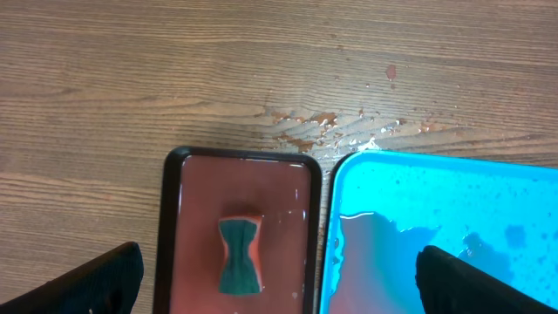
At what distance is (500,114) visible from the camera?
1.242 feet

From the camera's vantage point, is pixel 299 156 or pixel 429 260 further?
pixel 299 156

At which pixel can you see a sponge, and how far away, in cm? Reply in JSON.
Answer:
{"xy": [240, 255], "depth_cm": 33.9}

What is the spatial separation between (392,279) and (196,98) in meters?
0.350

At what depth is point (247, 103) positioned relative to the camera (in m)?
0.378

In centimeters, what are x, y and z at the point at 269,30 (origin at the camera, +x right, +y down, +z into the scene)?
(-1.5, -17.3, 38.3)

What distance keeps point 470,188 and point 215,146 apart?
13.41 inches

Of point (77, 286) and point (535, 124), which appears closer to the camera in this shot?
point (77, 286)

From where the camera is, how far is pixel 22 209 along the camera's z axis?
0.370 metres

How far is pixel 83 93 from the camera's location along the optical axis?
378mm

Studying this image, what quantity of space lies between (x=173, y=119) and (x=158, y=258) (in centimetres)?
17.5

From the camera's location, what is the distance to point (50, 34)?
0.382m

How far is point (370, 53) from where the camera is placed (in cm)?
38.2

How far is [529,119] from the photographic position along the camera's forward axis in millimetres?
378

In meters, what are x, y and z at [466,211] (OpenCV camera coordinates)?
(0.244, 0.070, 0.369)

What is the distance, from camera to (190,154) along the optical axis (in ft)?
1.208

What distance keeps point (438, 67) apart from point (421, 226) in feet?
0.704
